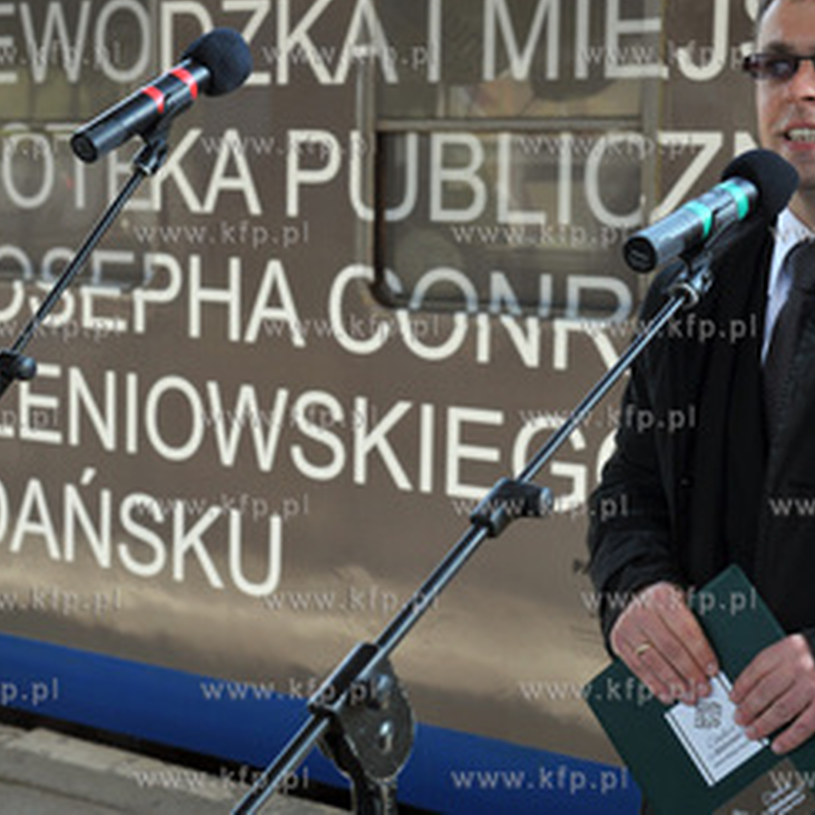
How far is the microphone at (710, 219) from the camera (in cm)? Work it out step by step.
Edge pixels: (638, 273), (787, 162)
Actual size across the view ≈ 16.5 cm
Apparent size = √((787 - 638)² + (273 - 162)²) = 186 px
Focal length ≈ 1930 px
Depth = focal length · actual size / apparent size = 1930 · 16.5 / 186 = 171.2 cm
